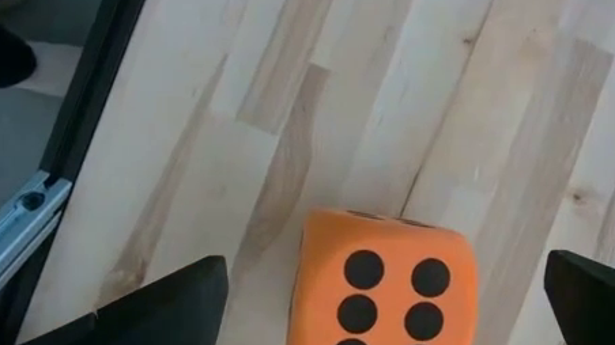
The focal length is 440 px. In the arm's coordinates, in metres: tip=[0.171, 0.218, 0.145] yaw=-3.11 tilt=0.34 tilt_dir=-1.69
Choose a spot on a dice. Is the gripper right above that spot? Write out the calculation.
Dice: pixel (387, 285)
Spot straight below the gripper: (370, 242)
Offset right in the picture ≈ 0.006 m
Offset up in the picture ≈ -0.018 m
Picture right, in the arm's axes = (cos(yaw), sin(yaw)) = (cos(-3.11), sin(-3.11)) = (-1.000, -0.032)
Picture up, in the arm's axes = (-sin(yaw), cos(yaw)) = (0.032, -1.000)
Move = offset right · picture right + offset up · picture up = 0.006 · (-1.000, -0.032) + (-0.018) · (0.032, -1.000) = (-0.007, 0.018) m
Target = tip + move = (0.171, 0.218) + (-0.007, 0.018) = (0.164, 0.236) m
Distance to move = √((-0.007)² + 0.018²) = 0.019 m
Lined up (within 0.02 m)? 0.019 < 0.02, so yes
